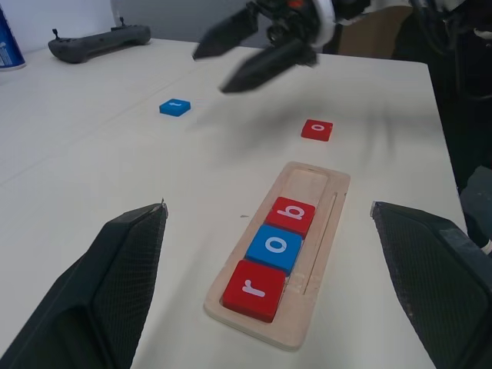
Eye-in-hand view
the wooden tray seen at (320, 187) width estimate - 5.9 cm
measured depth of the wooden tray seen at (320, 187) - 25.7 cm
